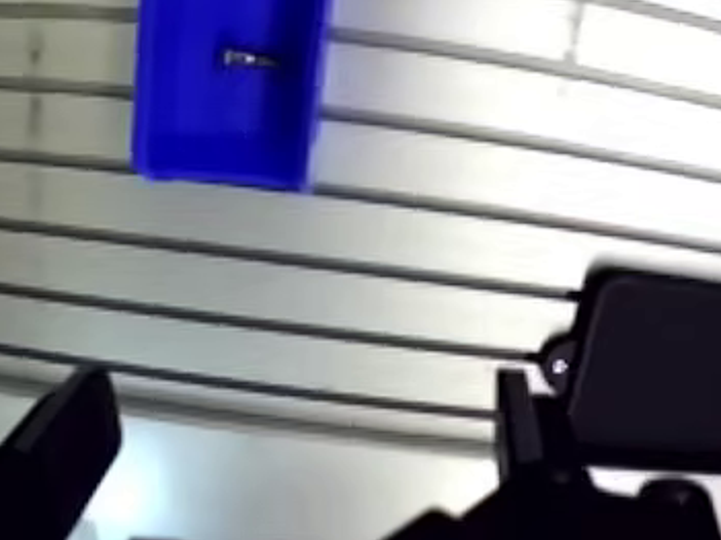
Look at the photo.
How far does pixel x=471, y=263 lie from the point of view of this shot?
20.4 inches

From the camera's point of view, is pixel x=315, y=300 more than 9 inches away?
yes

How much distance separates the camera from pixel x=639, y=216?
19.8 inches

